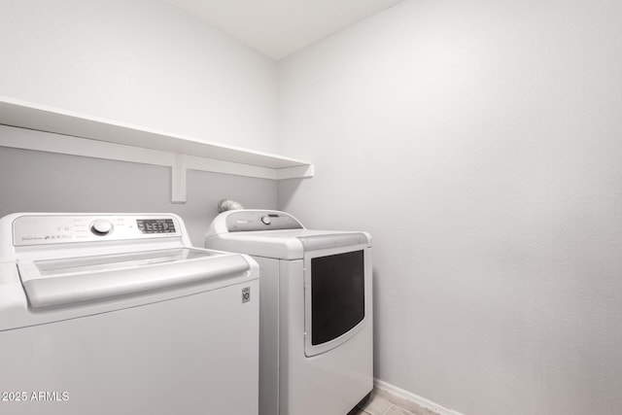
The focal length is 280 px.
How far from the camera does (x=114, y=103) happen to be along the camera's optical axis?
4.85ft

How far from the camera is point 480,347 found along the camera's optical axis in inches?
55.6

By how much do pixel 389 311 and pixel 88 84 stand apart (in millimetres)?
2047

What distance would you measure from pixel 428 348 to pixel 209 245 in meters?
1.35

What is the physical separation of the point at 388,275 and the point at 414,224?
0.36 m

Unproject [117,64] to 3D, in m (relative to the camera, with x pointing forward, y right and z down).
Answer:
(1.49, -1.03, -0.76)

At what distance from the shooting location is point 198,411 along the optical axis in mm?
835

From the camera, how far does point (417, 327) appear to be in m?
1.61

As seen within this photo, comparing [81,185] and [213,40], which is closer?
[81,185]

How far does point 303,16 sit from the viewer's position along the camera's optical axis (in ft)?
5.95

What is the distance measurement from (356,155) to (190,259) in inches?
50.2

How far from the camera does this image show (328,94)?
6.64 feet

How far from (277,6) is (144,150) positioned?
1.18 m

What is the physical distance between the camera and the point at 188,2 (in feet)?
5.57

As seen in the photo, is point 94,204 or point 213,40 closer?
point 94,204

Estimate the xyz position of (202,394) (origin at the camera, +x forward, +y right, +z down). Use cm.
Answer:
(84, -33, 56)

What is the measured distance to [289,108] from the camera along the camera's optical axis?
7.50ft

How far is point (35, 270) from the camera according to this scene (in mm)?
779

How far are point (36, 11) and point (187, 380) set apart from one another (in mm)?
1698

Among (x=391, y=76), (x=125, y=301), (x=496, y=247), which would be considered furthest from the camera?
(x=391, y=76)

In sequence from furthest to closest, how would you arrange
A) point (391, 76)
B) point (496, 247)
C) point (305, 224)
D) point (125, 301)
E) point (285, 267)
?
1. point (305, 224)
2. point (391, 76)
3. point (496, 247)
4. point (285, 267)
5. point (125, 301)

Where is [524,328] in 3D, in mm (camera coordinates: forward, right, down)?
(1302, 989, 559)

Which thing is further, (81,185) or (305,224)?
(305,224)
